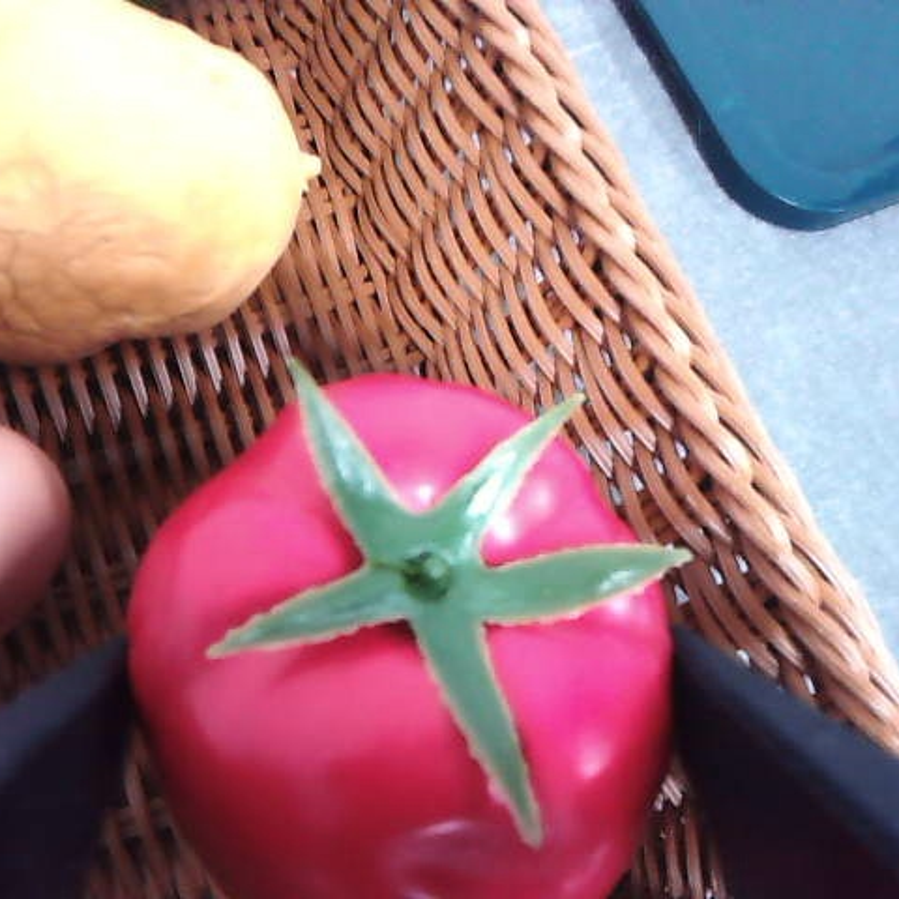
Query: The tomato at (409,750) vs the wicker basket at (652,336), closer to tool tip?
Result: the tomato
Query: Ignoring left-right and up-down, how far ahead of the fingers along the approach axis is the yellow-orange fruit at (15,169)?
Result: 3.3 cm
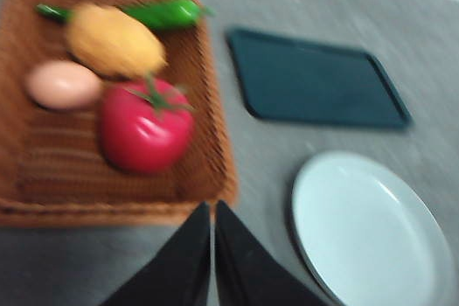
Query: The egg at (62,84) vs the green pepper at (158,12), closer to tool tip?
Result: the egg
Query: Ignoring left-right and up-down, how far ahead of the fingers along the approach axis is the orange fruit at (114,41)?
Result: 26.2 cm
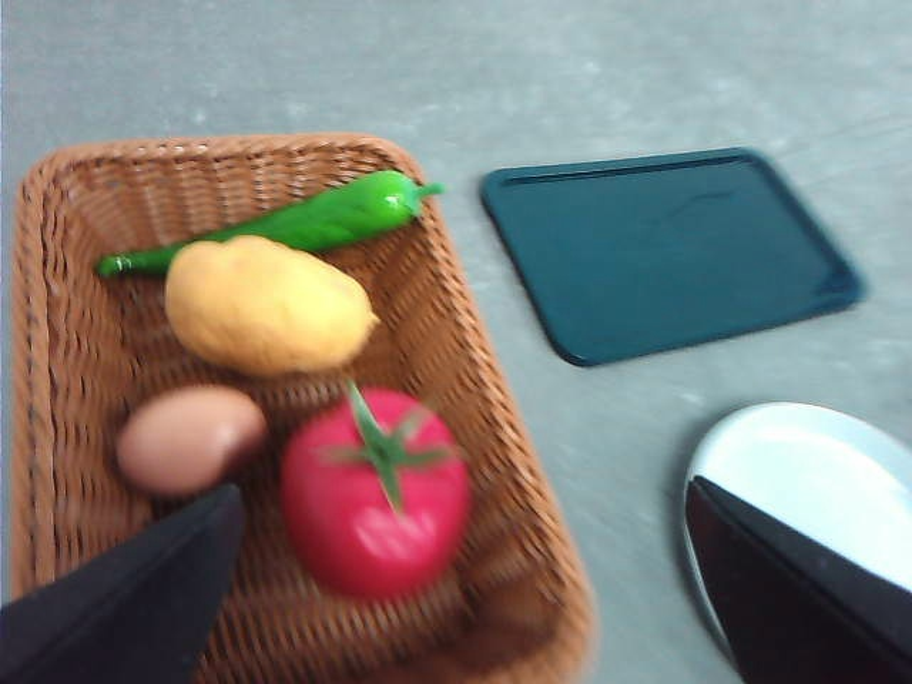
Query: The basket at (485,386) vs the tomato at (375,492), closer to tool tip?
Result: the tomato
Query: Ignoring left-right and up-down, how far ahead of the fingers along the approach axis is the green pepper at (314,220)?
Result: 23.6 cm
